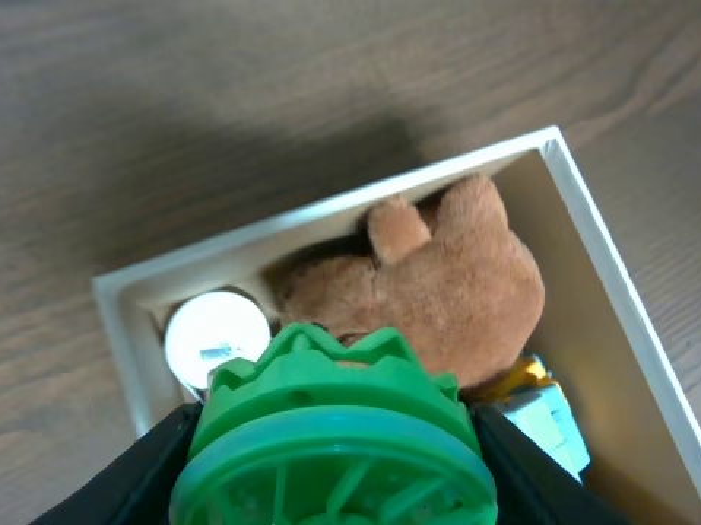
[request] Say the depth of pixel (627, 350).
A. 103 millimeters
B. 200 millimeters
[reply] B. 200 millimeters
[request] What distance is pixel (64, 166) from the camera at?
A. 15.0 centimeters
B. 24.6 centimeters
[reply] B. 24.6 centimeters
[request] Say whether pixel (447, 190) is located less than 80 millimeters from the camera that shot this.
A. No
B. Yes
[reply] A. No
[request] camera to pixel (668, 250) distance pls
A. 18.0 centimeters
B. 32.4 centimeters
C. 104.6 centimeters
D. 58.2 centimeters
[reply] B. 32.4 centimeters
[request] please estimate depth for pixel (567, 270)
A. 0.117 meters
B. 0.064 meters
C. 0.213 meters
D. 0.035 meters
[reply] C. 0.213 meters
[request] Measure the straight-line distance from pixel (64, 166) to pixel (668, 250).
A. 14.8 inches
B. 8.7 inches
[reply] A. 14.8 inches
